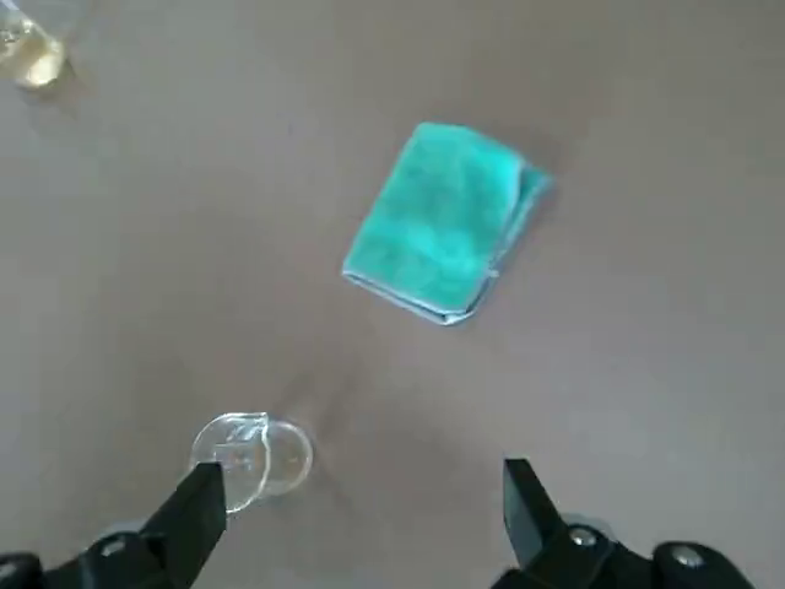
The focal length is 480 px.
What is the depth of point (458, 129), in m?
0.39
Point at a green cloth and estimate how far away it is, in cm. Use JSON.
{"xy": [456, 201], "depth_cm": 37.1}
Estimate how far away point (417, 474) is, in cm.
33.8
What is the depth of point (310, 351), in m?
0.39
